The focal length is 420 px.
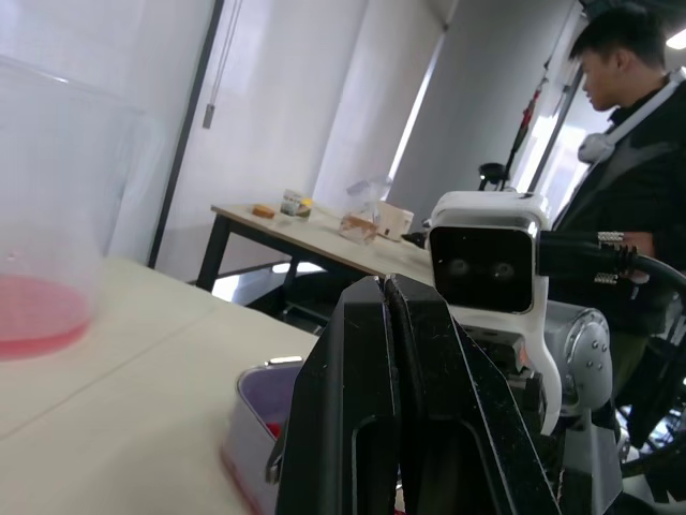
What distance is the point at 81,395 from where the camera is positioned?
0.375 metres

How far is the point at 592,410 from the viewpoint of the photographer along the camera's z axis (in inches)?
11.14

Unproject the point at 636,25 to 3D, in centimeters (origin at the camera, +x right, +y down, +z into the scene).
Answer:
(67.0, -54.5, 94.7)

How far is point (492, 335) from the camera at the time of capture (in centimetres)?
17.5

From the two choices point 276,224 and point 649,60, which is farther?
point 276,224

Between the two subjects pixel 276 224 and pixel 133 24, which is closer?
pixel 133 24

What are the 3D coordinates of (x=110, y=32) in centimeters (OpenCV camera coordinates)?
(-50.1, -49.6, 89.2)

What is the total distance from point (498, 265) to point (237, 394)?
0.239 meters

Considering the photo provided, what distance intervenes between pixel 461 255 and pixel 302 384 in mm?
124

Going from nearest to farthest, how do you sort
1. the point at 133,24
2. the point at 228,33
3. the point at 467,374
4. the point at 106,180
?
the point at 467,374 → the point at 106,180 → the point at 133,24 → the point at 228,33

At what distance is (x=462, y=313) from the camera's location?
18.2cm

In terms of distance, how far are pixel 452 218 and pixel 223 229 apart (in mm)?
1249

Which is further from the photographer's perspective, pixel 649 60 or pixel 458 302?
pixel 649 60

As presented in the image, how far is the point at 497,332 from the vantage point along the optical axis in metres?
0.174

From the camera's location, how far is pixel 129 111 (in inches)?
15.44

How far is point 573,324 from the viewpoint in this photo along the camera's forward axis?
0.261m

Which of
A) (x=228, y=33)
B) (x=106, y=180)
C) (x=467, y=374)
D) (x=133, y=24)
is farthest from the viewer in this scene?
(x=228, y=33)

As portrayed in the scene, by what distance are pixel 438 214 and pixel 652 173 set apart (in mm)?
982

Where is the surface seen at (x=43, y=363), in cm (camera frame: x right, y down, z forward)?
(-28.8, 9.6, 40.0)

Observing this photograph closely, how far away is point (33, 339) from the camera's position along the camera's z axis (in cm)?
40.1

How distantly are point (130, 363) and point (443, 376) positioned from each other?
460mm

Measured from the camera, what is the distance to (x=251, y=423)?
31.0 centimetres

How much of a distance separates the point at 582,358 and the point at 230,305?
54.0cm
